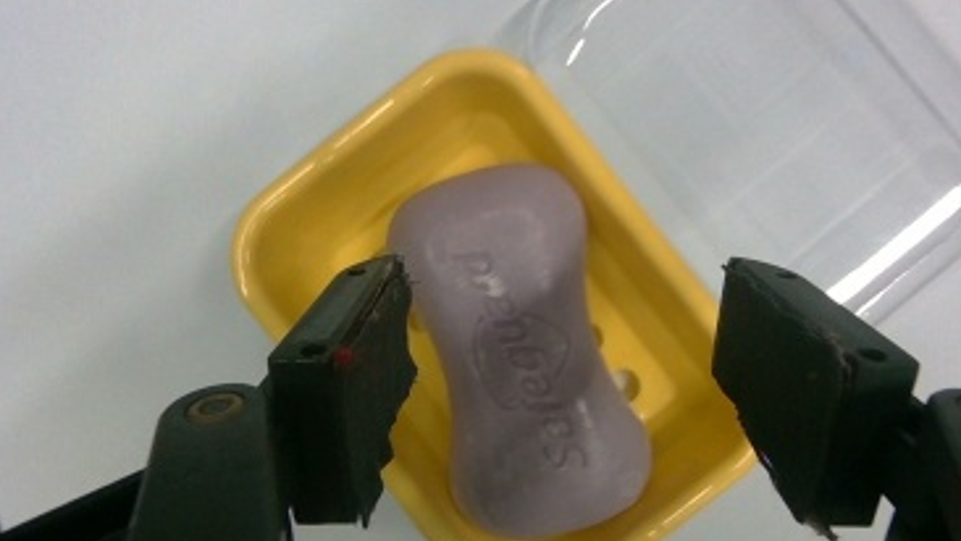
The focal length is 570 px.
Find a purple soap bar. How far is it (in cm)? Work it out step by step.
Pixel: (547, 447)
Opposite edges: (468, 174), (568, 530)
Apparent span = sqrt((568 - 468)^2 + (530 - 174)^2) = 370 px
Real span ≈ 9.0 cm
Distance from the camera = focal length * real span / apparent span = 570 * 9.0 / 370 = 13.9 cm
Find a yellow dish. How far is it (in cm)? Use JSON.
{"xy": [471, 116], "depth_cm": 15.8}
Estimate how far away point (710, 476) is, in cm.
13.9
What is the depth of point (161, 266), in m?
0.18
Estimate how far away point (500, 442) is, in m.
0.13
